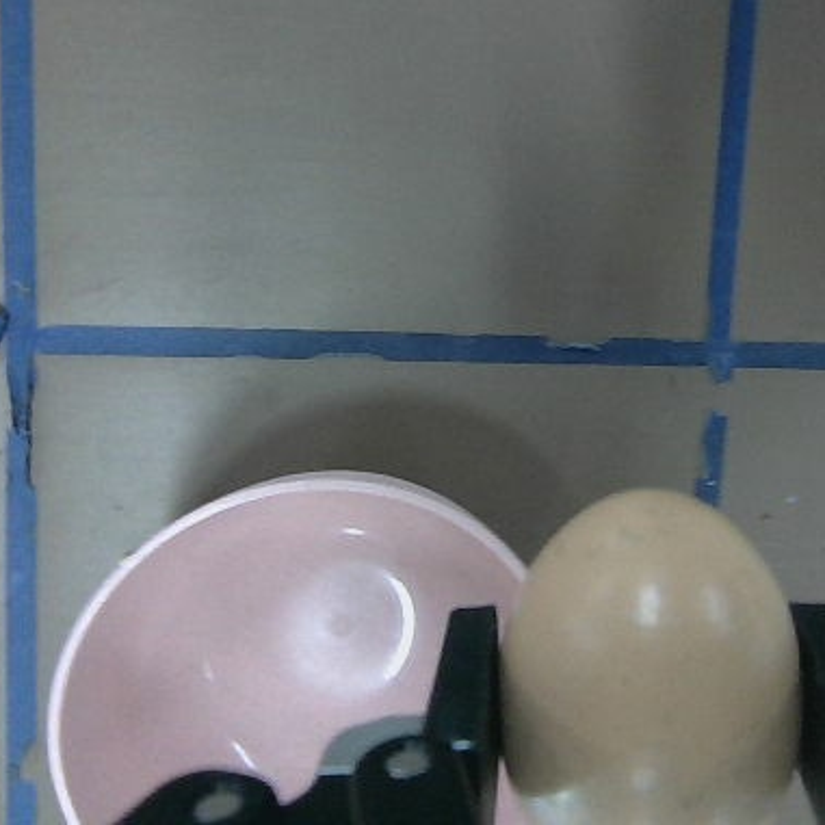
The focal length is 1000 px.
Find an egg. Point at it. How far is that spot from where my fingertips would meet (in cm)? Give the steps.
Where the fingertips would meet: at (640, 669), depth: about 16.0 cm
Egg: at (650, 642), depth: about 13.6 cm
Ahead = object depth - fingertip depth = 13.6 - 16.0 = -2.4 cm
Right of the fingertips: about 0.0 cm
Down from the fingertips: about -1.2 cm
Distance = sqrt(ahead^2 + right^2 + down^2) = sqrt((-2.4)^2 + 0.0^2 + (-1.2)^2) = 2.7 cm
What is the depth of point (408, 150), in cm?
33.9
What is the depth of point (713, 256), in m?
0.358
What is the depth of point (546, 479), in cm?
36.1
